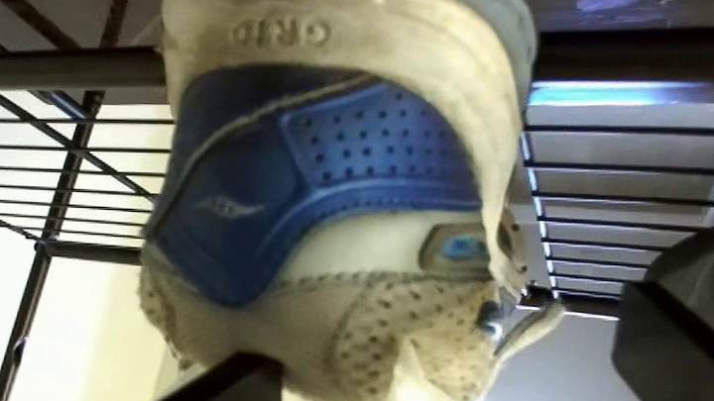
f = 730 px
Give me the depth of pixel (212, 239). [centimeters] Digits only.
14.9

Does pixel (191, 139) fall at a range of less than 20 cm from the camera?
Yes.

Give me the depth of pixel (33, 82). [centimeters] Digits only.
25.4

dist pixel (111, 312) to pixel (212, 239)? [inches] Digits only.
46.9

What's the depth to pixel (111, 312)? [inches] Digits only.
49.3

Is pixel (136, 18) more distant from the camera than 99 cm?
No.

